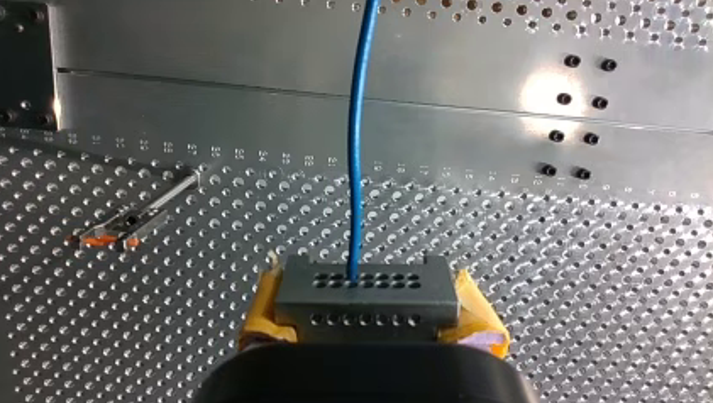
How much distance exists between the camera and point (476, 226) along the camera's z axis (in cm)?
45.6

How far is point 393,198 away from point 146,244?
22.6 centimetres

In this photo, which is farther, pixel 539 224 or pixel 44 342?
pixel 44 342

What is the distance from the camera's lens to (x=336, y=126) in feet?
1.418

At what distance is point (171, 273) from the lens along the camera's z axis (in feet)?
1.536

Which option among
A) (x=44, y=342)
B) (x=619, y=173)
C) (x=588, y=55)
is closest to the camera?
(x=588, y=55)

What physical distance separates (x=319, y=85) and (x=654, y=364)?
0.418 m

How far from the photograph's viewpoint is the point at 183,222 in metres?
0.455

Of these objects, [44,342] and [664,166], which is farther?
[44,342]

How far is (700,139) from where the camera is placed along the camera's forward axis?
434mm

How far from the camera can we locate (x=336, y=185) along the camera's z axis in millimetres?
446

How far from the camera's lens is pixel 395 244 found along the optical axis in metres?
0.461

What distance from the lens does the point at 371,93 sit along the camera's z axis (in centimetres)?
42.5

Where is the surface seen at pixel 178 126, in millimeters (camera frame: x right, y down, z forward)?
(-149, -63, 432)

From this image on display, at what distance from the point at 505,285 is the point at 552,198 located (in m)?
0.090

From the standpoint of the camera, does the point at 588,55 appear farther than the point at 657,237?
No

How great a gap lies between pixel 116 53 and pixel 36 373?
0.323 meters

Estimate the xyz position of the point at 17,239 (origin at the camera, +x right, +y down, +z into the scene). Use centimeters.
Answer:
(-30.4, 3.4, 45.9)

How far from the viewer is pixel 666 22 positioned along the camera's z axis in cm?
40.9

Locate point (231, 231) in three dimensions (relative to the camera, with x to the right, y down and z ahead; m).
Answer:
(-0.112, 0.027, 0.457)

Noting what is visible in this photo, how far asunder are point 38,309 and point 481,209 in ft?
1.384

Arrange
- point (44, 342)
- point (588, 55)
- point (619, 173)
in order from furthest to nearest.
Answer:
point (44, 342) > point (619, 173) > point (588, 55)

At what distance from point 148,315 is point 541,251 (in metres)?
0.372
